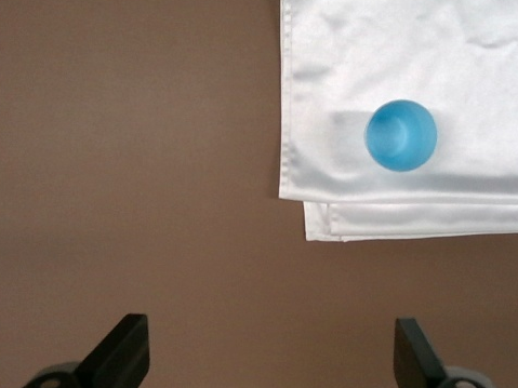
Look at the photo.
<question>If I'm looking through this camera, how far away is the blue cup at [401, 130]? (in centimeters) Answer in a sentence.</question>
<answer>The camera sees the blue cup at [401, 130] at a depth of 43.0 centimetres.</answer>
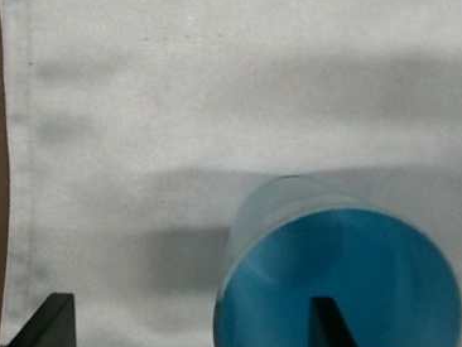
<question>If I'm looking through this camera, how far away is the blue cup at [307, 242]? (in centimeters) Answer in a sentence.</question>
<answer>The camera sees the blue cup at [307, 242] at a depth of 22.6 centimetres.</answer>
